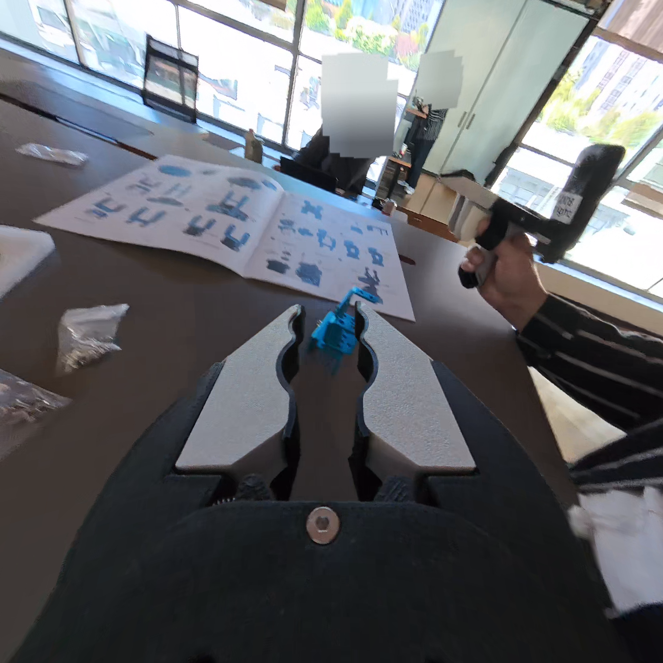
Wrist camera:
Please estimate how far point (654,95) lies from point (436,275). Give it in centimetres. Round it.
366 centimetres.
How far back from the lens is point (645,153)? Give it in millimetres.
2541 millimetres.
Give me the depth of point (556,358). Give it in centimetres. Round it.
36 centimetres.
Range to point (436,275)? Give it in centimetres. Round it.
45 centimetres.
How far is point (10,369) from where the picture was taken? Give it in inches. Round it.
7 inches.
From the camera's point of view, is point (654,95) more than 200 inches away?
No.
